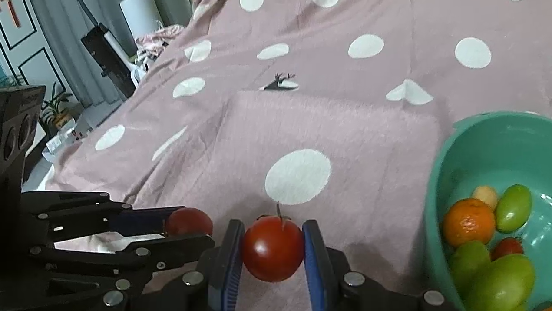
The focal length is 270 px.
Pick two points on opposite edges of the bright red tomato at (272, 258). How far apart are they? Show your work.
True size ≈ 2.9 cm
Endpoints: (272, 215), (272, 282)
Size in pixels = 282 − 215 = 67 px
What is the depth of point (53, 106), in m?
1.696
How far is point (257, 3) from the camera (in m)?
0.556
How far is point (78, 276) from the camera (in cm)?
8.8
